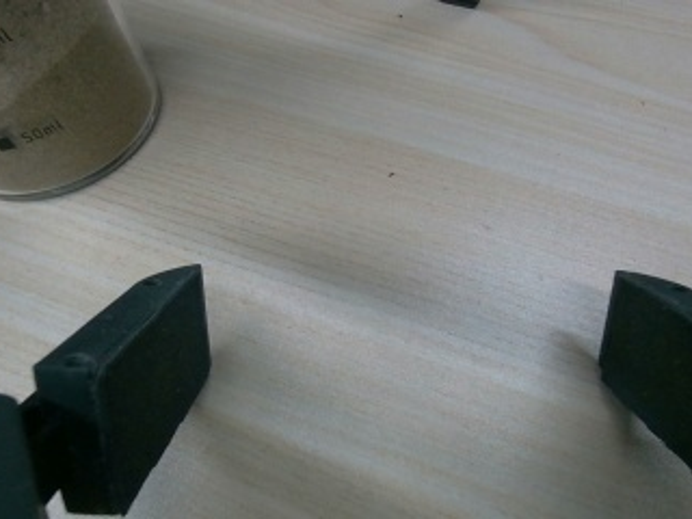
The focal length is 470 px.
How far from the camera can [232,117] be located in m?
0.136

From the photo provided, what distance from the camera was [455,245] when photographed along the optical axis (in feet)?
0.375

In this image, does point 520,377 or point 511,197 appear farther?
point 511,197

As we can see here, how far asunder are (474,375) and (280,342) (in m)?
0.043

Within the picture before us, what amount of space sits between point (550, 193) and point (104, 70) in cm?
11.4

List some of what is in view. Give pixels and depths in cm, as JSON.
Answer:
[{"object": "sand jar", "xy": [22, 98], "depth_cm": 9.9}]

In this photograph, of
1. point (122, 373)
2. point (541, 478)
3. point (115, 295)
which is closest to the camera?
point (122, 373)

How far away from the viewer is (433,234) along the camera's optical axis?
11.6 centimetres

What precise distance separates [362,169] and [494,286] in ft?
0.152

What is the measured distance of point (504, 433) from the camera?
0.306ft

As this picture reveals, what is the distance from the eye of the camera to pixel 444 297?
10.8 centimetres

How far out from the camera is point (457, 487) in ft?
0.292

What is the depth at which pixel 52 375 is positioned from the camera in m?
0.056

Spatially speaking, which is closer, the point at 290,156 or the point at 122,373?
the point at 122,373

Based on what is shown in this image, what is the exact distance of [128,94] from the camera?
122mm

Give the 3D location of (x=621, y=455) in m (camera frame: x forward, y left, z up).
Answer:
(0.091, -0.054, -0.039)

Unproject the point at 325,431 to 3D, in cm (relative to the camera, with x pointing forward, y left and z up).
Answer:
(9.5, 0.4, -3.5)

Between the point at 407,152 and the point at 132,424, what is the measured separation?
94 mm
